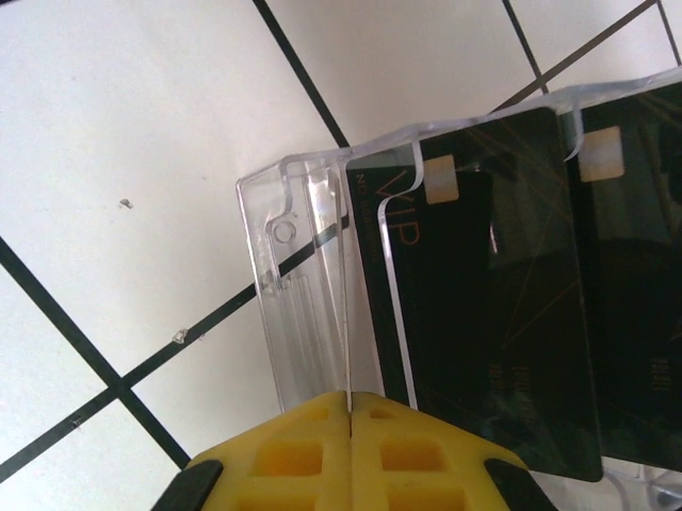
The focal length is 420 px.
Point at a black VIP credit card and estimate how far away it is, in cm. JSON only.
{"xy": [626, 284], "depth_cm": 9.5}
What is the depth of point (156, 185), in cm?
12.1
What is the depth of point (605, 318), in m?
0.099
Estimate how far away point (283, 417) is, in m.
0.078
